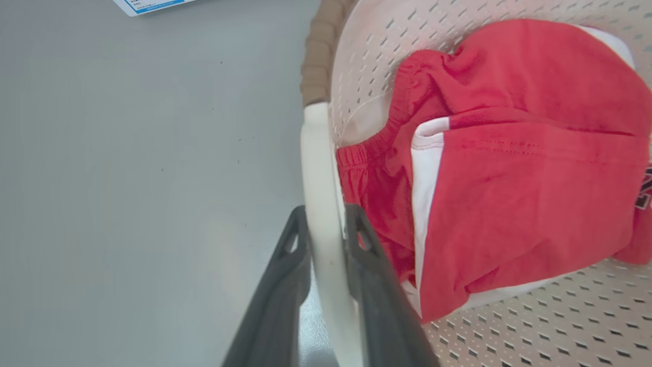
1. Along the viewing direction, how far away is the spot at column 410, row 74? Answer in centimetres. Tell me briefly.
The range from the camera to the spot at column 410, row 74 is 17.7 centimetres.
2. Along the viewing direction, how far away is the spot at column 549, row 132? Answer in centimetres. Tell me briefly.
The range from the camera to the spot at column 549, row 132 is 15.6 centimetres.
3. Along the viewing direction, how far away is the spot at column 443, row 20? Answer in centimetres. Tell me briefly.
The range from the camera to the spot at column 443, row 20 is 15.6 centimetres.
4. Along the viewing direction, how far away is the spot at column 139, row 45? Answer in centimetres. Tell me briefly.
The range from the camera to the spot at column 139, row 45 is 25.0 centimetres.
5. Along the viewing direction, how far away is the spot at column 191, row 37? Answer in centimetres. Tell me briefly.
The range from the camera to the spot at column 191, row 37 is 25.1 centimetres.
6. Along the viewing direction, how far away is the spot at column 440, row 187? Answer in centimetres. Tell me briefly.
The range from the camera to the spot at column 440, row 187 is 17.9 centimetres.
